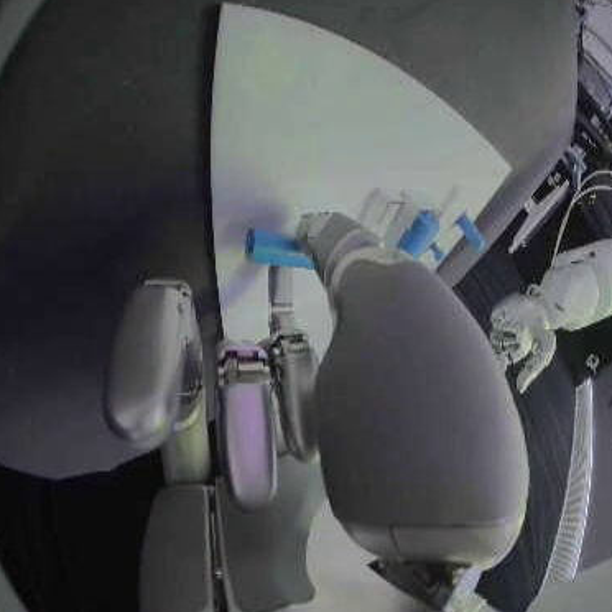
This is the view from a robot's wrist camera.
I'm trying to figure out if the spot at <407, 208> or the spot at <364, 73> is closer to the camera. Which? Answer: the spot at <364, 73>
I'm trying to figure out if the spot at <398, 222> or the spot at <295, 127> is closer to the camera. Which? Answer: the spot at <295, 127>
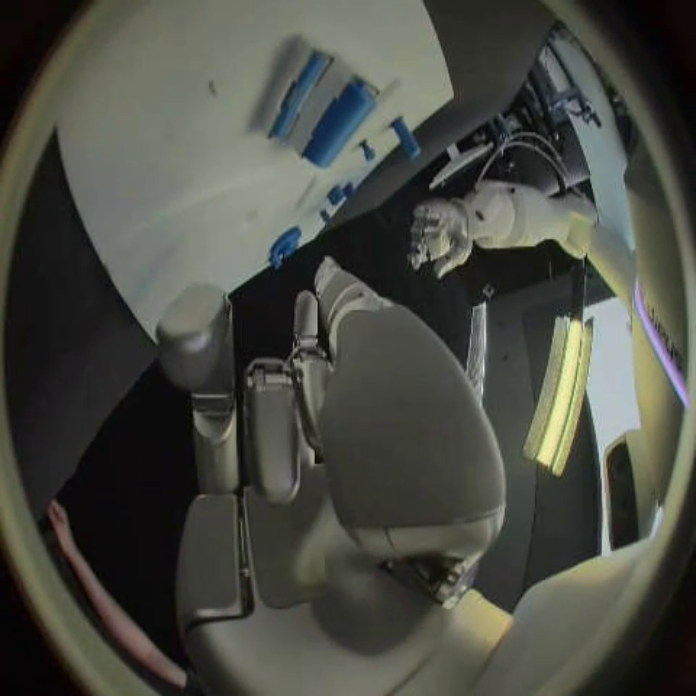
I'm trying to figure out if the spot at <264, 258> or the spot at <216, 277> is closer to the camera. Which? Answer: the spot at <216, 277>
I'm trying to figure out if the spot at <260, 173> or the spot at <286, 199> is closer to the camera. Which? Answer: the spot at <260, 173>
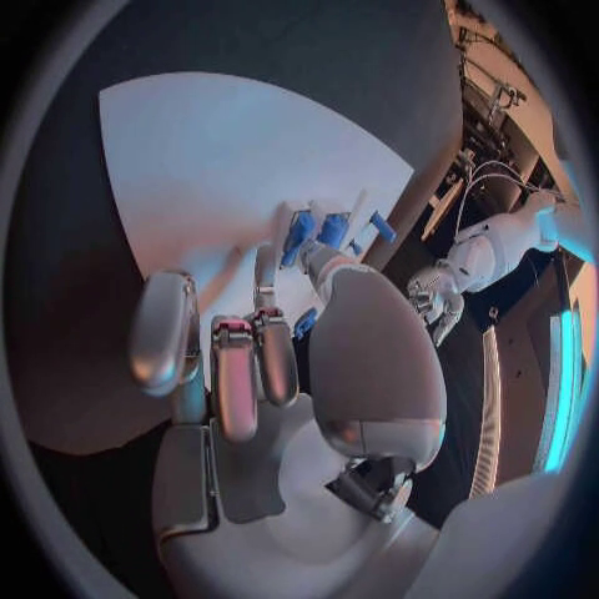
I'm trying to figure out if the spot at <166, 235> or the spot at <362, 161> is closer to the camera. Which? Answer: the spot at <166, 235>
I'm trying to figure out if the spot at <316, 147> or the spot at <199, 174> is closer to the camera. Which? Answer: the spot at <199, 174>
